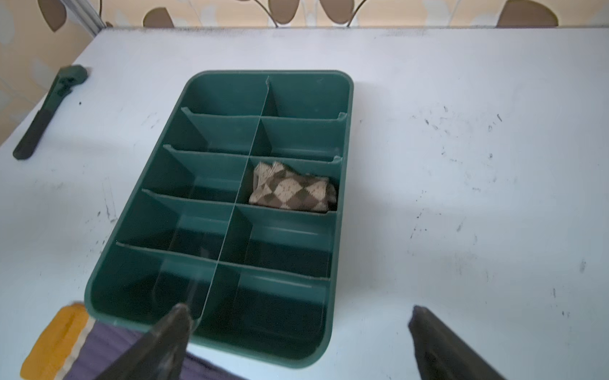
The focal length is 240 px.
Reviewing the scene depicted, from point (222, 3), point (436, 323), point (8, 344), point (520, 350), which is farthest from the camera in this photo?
point (222, 3)

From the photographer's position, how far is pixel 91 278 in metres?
0.240

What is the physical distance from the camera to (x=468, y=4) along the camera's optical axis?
43.9cm

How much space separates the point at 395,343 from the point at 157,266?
29.5 cm

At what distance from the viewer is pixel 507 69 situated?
39.3cm

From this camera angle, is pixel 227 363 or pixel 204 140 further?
pixel 204 140

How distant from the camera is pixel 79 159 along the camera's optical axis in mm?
417

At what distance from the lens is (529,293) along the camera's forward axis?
0.260 meters

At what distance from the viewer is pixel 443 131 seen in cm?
35.7

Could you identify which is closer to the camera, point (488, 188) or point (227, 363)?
point (227, 363)

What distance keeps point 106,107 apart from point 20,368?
1.321ft

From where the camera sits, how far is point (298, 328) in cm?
26.9

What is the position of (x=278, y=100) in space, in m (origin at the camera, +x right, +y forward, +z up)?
(-0.041, 0.374, 0.131)

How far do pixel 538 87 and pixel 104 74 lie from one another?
0.812 m

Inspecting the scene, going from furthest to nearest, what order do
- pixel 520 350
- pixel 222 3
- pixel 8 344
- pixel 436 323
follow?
1. pixel 222 3
2. pixel 8 344
3. pixel 520 350
4. pixel 436 323

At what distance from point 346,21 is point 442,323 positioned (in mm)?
560

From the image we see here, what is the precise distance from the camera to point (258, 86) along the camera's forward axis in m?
0.364

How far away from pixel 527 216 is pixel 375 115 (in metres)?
0.223

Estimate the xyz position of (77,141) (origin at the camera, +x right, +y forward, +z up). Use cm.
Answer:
(-42.5, 43.8, 8.6)

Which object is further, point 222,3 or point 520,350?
point 222,3

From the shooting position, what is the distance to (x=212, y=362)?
0.874 feet

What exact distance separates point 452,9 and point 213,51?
472 mm

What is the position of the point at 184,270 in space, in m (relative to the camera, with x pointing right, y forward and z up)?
(-0.157, 0.314, -0.099)
